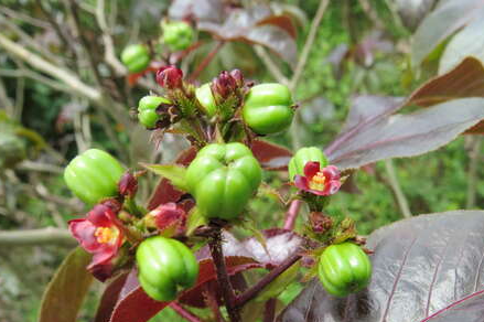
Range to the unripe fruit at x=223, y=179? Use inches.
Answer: 4
